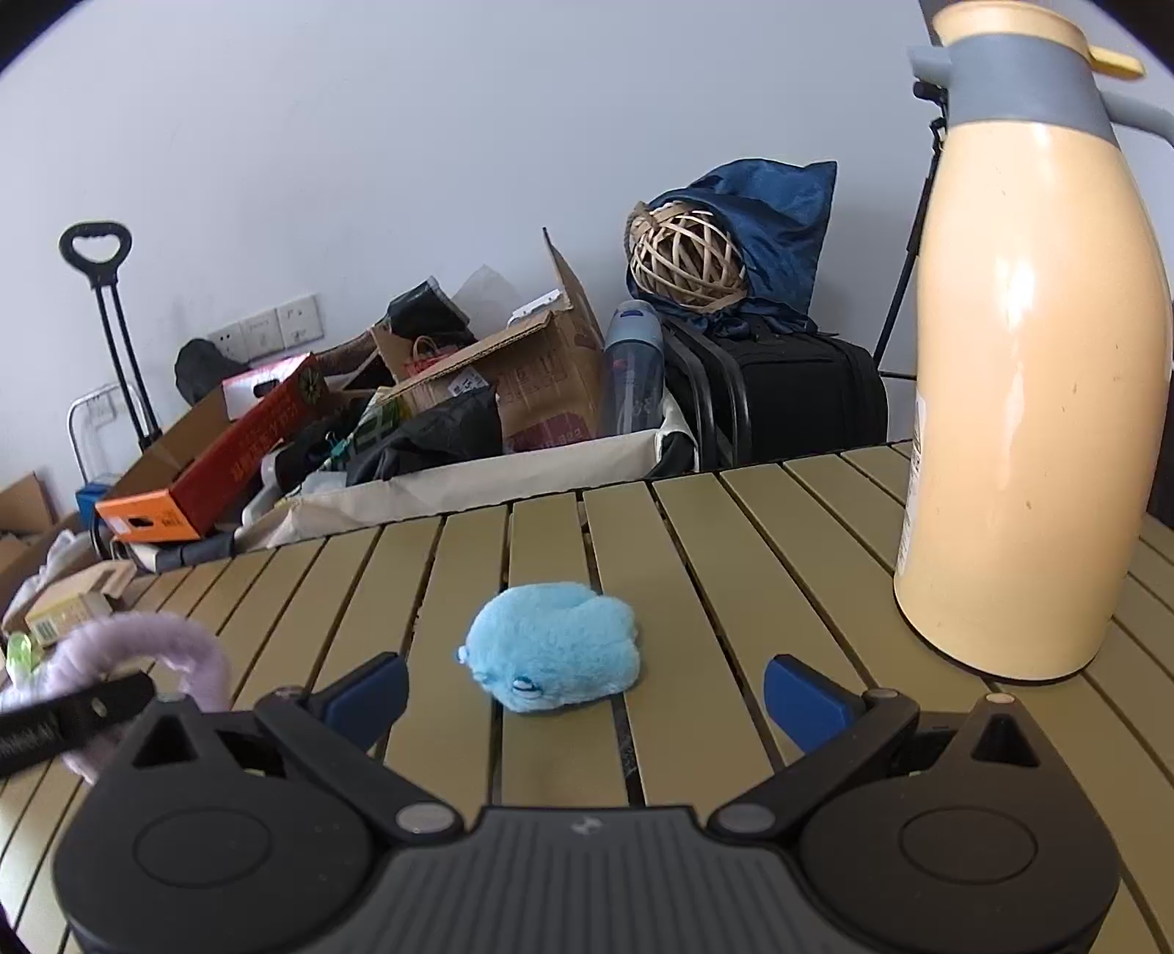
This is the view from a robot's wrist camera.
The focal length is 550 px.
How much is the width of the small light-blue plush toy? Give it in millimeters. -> 90
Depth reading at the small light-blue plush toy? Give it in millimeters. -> 243
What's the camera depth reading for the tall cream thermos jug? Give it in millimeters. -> 176
